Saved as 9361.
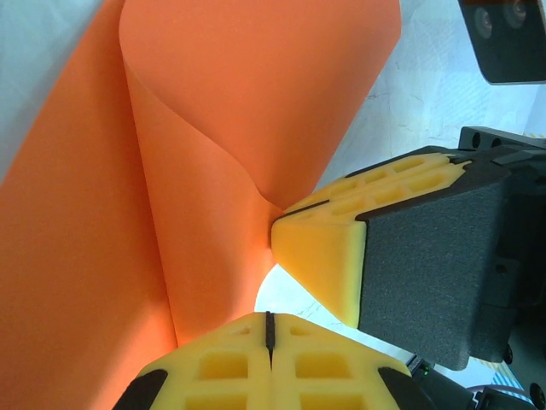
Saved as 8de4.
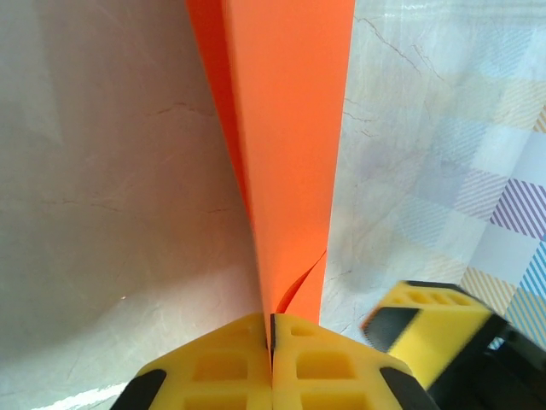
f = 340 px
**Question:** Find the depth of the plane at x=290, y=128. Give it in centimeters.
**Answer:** 10.4

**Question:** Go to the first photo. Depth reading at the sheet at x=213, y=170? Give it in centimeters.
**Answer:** 8.6

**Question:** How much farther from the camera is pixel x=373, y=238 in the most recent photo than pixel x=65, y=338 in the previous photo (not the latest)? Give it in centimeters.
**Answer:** 11.6

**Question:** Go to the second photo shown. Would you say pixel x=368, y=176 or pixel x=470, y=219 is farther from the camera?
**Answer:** pixel x=470, y=219

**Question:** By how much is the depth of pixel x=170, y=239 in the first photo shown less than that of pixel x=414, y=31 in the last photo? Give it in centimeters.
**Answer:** 5.7

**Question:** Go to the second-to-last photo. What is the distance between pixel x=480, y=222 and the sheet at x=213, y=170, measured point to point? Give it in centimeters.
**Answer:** 6.9

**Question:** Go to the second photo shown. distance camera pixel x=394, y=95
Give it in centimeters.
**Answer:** 15.4

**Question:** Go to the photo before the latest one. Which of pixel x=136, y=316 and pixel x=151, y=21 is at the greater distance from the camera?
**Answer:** pixel x=136, y=316

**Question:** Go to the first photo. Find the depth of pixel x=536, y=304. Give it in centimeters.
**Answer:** 9.3

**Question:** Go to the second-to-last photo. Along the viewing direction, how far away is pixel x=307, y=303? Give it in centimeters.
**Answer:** 17.0

